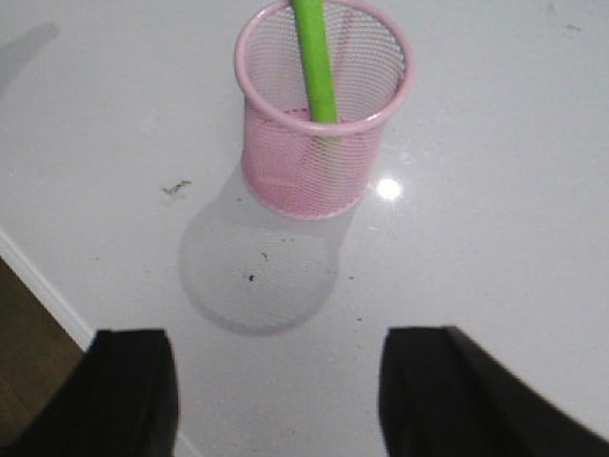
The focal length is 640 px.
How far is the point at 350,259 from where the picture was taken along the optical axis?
1.233 ft

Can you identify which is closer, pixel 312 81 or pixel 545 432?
pixel 545 432

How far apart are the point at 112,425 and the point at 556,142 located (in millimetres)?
396

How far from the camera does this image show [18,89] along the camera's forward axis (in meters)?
0.411

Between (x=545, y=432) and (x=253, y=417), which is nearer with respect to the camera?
(x=545, y=432)

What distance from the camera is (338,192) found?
1.194 ft

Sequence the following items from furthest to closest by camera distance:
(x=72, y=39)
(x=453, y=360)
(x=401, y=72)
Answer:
1. (x=72, y=39)
2. (x=401, y=72)
3. (x=453, y=360)

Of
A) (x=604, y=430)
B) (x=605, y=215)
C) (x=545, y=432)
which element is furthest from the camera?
(x=605, y=215)

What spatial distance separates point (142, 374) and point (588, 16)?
1.579 ft

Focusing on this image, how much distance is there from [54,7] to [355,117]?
236 mm

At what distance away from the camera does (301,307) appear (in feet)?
1.180

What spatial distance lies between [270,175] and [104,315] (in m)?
0.119

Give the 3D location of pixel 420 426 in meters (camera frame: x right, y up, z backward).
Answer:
(0.016, -0.027, -0.090)

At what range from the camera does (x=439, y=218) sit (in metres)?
0.393

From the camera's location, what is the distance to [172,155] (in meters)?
0.398

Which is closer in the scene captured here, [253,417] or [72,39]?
[253,417]

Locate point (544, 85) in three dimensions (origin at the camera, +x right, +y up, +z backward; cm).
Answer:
(16.3, 9.8, -44.8)

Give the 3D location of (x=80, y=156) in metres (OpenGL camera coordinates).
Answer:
(-0.140, 0.045, -0.392)

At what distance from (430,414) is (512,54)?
416mm

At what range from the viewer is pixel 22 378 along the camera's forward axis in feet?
3.637

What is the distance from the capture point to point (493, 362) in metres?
0.101

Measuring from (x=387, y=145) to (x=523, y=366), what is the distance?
0.503 feet

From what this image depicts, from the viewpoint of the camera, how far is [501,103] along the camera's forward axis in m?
0.438
